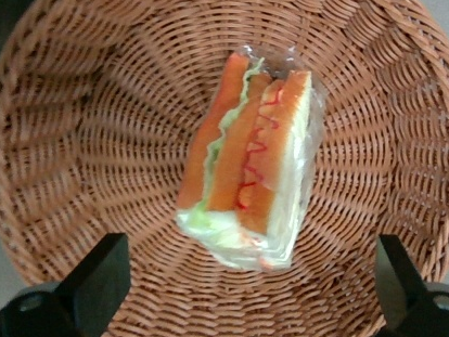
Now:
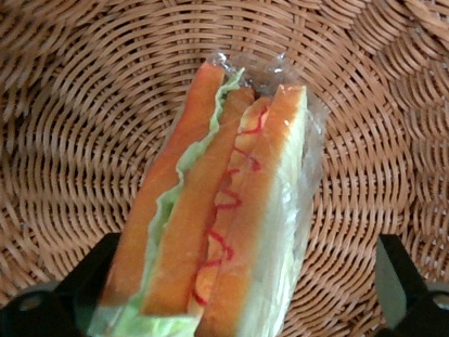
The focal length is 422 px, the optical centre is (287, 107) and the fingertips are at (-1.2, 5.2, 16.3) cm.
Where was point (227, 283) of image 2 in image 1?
[260, 194]
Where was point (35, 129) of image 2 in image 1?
[96, 106]
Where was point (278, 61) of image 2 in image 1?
[289, 52]
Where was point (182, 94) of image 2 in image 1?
[214, 78]
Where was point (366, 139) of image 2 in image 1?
[357, 115]
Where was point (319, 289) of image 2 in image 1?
[319, 237]
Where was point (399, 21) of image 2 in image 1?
[381, 22]
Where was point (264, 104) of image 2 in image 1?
[279, 84]
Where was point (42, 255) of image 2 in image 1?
[98, 208]
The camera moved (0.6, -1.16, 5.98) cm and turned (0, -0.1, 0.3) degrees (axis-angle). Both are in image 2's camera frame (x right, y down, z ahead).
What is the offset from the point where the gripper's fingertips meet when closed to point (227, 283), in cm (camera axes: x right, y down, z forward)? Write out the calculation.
Match in image 1: (260, 194)
Lens distortion: small
Without the rotation = (260, 194) rotated by (0, 0.1, -0.3) degrees = (261, 194)
Parallax in y = 194 - 283 = -89 px
Pixels from centre = 194 - 107 = 87 px
Depth = (focal length * move down - pixels from centre * move ahead) / parallax = (422 * (-1.16) - 87 * 5.98) / (-89) = (-489.52 - 520.26) / (-89) = -1009.78 / (-89) = 11.3 cm
Right of the camera = (x - centre x) * depth / focal length = (227 - 287) * 11.3 / 422 = -1.6 cm
Down from the camera = (y - centre y) * depth / focal length = (283 - 107) * 11.3 / 422 = 4.7 cm
Offset = (right, down, depth) - fingertips = (-1.6, 4.7, 11.3) - (-1.2, 5.2, 16.3) = (-0.4, -0.5, -5.0) cm
If I closed now, would that point be between the fingertips? maybe
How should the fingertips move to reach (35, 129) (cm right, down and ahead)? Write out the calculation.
Match in image 1: (96, 106)
Lens distortion: small
Without the rotation = (96, 106) rotated by (0, 0.1, -0.3) degrees = (97, 107)
Parallax in x = 97 - 35 = 62 px
Pixels from centre = 97 - 287 = -190 px
Depth = (focal length * move right - pixels from centre * move ahead) / parallax = (422 * 0.6 - (-190) * 5.98) / 62 = (253.2 - (-1136.2)) / 62 = 1389.4 / 62 = 22.4 cm
Right of the camera = (x - centre x) * depth / focal length = (35 - 287) * 22.4 / 422 = -13.4 cm
Down from the camera = (y - centre y) * depth / focal length = (129 - 107) * 22.4 / 422 = 1.2 cm
Offset = (right, down, depth) - fingertips = (-13.4, 1.2, 22.4) - (-1.2, 5.2, 16.3) = (-12.2, -4.0, 6.1) cm
If I closed now, would that point be between the fingertips? no
